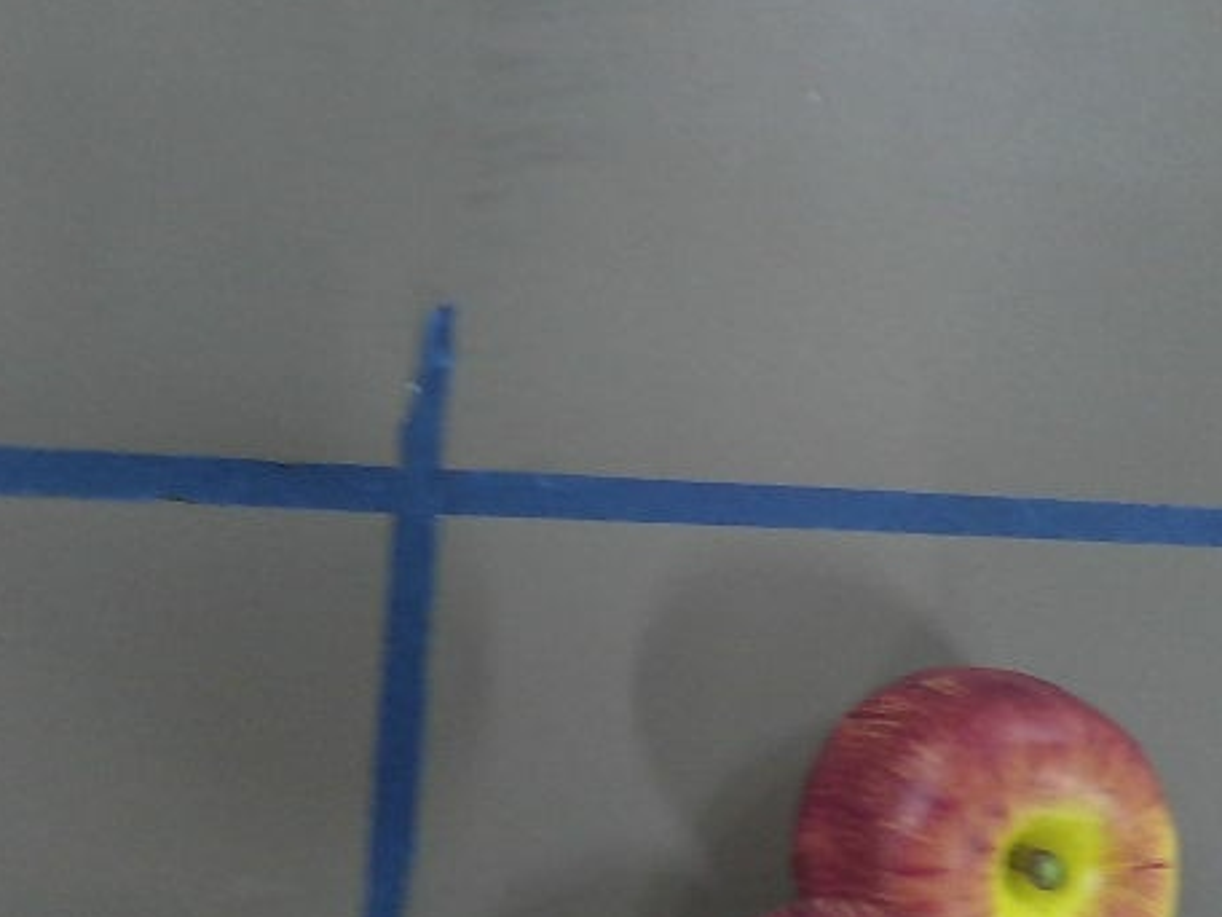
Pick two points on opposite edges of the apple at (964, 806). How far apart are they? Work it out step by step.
True size ≈ 7.2 cm
Opposite edges: (826, 741), (1174, 906)
Size in pixels = √((1174 - 826)² + (906 - 741)²) = 385 px
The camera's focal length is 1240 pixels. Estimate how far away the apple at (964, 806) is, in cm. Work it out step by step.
Depth = focal length · true size / size in pixels = 1240 · 7.2 / 385 = 23.2 cm
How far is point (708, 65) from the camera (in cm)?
28.2
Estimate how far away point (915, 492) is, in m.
0.29
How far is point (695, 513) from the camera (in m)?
0.27
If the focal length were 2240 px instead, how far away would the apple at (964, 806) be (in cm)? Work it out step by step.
Depth = focal length · true size / size in pixels = 2240 · 7.2 / 385 = 41.9 cm
